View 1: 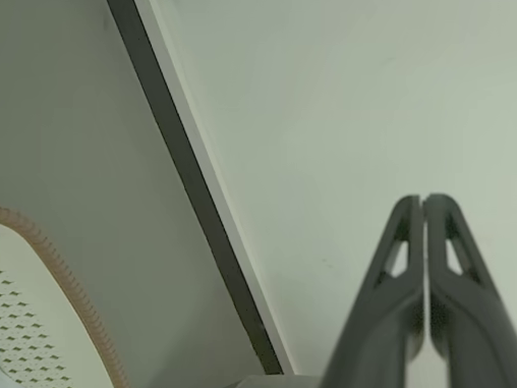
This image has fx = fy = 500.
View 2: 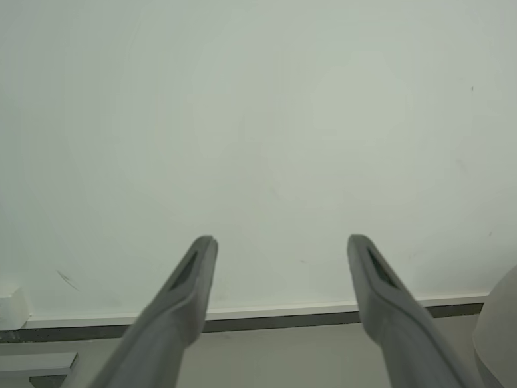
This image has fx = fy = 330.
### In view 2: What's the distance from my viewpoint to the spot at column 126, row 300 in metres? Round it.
0.76

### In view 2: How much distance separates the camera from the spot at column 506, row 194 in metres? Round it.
0.74

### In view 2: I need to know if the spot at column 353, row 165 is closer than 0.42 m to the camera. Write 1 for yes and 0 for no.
0

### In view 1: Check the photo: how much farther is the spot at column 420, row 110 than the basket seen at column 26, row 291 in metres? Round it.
0.19

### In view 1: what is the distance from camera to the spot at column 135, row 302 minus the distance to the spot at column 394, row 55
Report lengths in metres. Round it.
0.12

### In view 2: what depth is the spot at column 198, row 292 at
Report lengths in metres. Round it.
0.08

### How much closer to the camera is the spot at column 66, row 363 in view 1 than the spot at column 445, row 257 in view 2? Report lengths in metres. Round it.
0.25

